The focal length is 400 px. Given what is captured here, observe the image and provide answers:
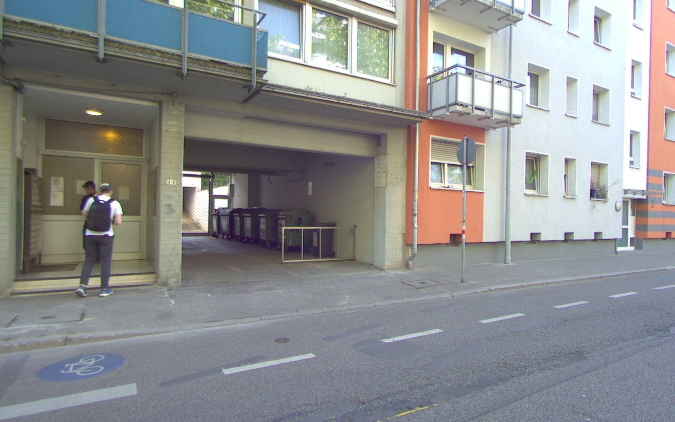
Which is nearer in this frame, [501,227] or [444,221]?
[444,221]

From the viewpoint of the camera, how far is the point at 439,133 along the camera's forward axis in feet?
35.2

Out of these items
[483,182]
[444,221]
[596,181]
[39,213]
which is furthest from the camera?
[596,181]

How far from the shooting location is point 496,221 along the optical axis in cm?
1193

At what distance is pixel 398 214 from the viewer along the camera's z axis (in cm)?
1026

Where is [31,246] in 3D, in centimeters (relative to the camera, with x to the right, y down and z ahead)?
(-633, 71, 825)

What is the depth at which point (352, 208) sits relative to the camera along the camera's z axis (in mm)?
11664

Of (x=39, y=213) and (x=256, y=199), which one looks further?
(x=256, y=199)

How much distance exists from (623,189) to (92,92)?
18.1m

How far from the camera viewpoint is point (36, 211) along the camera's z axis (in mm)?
8454

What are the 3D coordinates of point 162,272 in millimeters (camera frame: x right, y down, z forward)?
(-3302, 1114, 7493)

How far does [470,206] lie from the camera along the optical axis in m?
11.4

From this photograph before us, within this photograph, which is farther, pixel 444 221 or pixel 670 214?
pixel 670 214

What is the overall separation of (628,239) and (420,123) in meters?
12.9

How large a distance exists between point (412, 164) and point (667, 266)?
9187 mm

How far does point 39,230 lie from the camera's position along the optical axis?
8571 millimetres

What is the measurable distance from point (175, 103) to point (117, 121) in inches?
103

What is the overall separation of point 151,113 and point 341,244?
6303 millimetres

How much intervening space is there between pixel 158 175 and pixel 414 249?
20.8 feet

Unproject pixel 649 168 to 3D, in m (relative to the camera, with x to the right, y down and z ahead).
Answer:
(13.36, -1.77, 16.78)

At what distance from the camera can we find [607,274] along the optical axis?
1062 centimetres

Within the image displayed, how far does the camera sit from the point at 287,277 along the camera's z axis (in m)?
8.42

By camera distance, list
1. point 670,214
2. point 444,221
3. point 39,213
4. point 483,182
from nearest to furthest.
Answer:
point 39,213 → point 444,221 → point 483,182 → point 670,214
